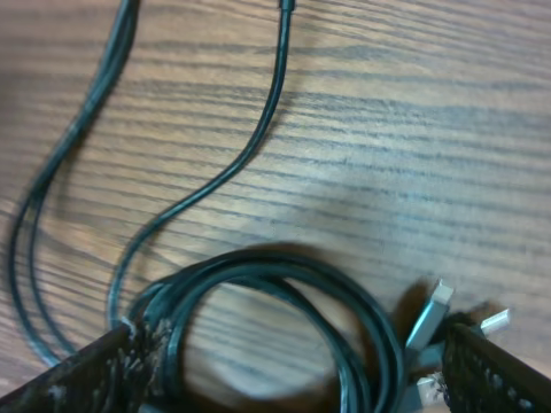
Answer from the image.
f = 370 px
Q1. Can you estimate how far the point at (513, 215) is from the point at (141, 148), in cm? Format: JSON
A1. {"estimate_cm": 17.5}

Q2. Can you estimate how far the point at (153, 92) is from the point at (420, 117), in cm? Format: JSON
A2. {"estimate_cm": 12.9}

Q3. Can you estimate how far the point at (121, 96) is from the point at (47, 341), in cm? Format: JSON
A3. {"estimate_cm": 12.6}

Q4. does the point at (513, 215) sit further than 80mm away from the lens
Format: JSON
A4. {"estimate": true}

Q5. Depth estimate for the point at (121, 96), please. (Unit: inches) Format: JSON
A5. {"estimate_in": 7.5}

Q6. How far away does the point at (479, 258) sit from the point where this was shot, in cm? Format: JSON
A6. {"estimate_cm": 15.6}

